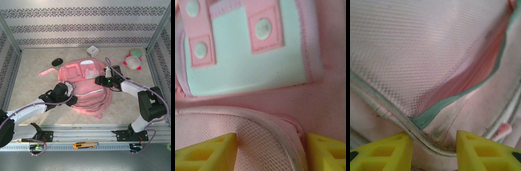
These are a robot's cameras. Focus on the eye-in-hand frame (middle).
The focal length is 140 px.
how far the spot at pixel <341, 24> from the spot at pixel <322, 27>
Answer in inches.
0.5 in
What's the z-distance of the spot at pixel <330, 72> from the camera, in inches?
3.5 in
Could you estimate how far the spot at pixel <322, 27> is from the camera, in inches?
3.5 in
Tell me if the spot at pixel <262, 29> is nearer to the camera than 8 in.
Yep
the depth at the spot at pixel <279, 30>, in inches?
3.4 in
